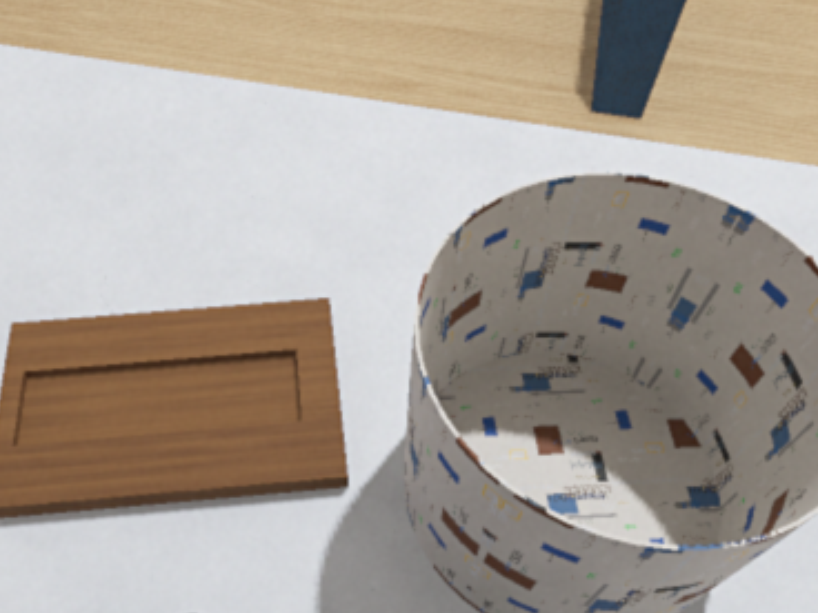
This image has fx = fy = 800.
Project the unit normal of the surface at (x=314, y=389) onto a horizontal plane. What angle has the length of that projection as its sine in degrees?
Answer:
Roughly 0 degrees
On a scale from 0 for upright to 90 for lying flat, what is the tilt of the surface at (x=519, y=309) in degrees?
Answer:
Roughly 2 degrees
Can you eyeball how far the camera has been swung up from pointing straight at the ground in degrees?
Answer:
Roughly 37 degrees
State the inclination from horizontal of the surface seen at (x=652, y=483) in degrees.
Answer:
Roughly 0 degrees
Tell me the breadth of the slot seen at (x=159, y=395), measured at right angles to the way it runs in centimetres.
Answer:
Roughly 4.6 centimetres
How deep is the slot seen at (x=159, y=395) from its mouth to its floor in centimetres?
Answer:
Roughly 0.6 centimetres
